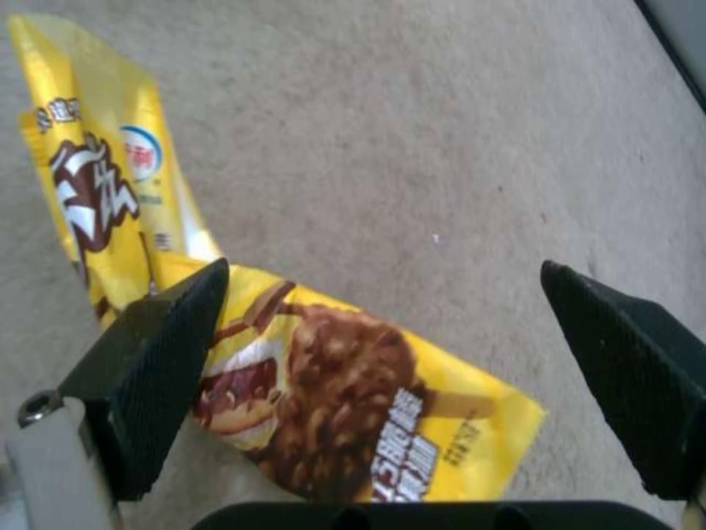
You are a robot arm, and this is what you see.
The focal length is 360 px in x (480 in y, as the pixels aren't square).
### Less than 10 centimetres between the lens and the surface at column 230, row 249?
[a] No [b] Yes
a

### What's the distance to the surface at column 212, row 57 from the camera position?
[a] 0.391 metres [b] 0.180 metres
b

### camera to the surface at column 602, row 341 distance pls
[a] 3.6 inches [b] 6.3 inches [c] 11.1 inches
a

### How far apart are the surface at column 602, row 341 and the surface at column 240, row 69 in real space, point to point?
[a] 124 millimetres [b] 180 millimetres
b

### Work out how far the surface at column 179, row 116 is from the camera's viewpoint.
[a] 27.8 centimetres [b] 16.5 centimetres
b

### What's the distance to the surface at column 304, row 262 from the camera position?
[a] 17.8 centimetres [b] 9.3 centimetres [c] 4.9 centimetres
a

